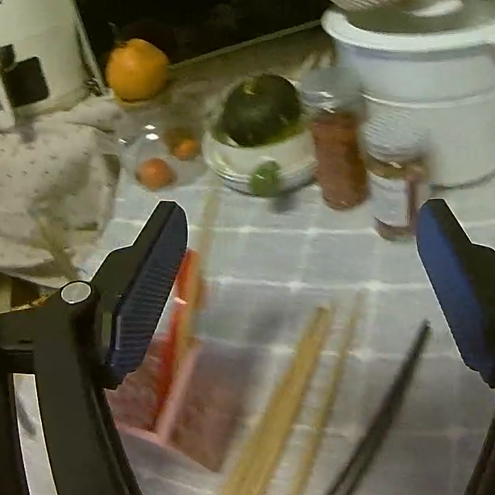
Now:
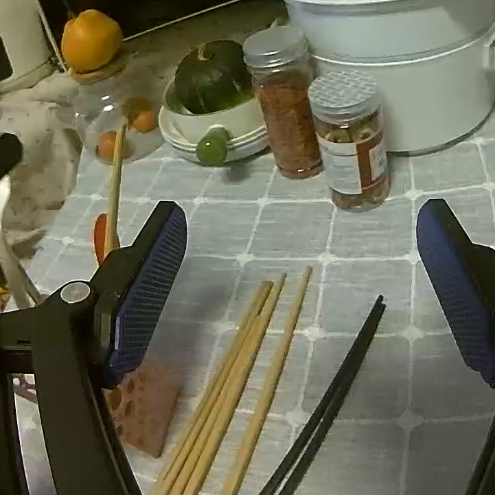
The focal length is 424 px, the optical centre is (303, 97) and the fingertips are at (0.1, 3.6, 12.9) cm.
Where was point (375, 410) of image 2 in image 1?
[424, 423]
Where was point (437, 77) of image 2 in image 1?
[476, 117]
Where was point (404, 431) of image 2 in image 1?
[451, 441]
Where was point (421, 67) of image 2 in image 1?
[463, 109]
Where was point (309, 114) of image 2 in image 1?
[357, 150]
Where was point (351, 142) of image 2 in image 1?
[401, 178]
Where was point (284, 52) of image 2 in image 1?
[338, 93]
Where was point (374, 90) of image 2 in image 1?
[423, 131]
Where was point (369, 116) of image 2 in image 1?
[418, 155]
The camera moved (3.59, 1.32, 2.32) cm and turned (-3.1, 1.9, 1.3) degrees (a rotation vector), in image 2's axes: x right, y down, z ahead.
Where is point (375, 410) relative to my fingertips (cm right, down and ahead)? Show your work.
In image 1: (424, 423)
Lens distortion: too large to triangulate
Estimated depth ≈ 21.4 cm
Right of the camera ≈ 4.6 cm
Down from the camera ≈ 20.0 cm
Offset = (right, down, depth) − fingertips = (4.6, 20.0, 21.4) − (0.1, 3.6, 12.9) = (4.5, 16.4, 8.5) cm
Between the fingers? no
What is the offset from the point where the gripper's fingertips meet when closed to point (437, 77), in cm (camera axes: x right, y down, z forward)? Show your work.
In image 1: (476, 117)
Lens distortion: too large to triangulate
Estimated depth ≈ 36.1 cm
Right of the camera ≈ 11.8 cm
Down from the camera ≈ -1.8 cm
Offset = (right, down, depth) − fingertips = (11.8, -1.8, 36.1) − (0.1, 3.6, 12.9) = (11.7, -5.4, 23.2) cm
Between the fingers? no
